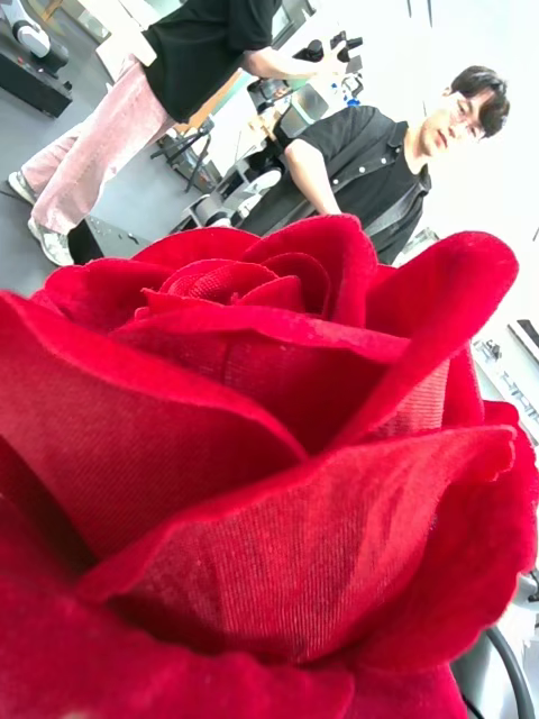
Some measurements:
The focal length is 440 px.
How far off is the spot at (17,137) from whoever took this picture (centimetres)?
252
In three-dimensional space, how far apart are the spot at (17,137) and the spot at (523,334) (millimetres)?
5054
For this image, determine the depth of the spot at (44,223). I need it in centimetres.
204
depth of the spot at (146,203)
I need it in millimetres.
3620
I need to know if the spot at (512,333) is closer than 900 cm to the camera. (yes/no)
Yes
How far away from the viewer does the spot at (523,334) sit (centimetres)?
492
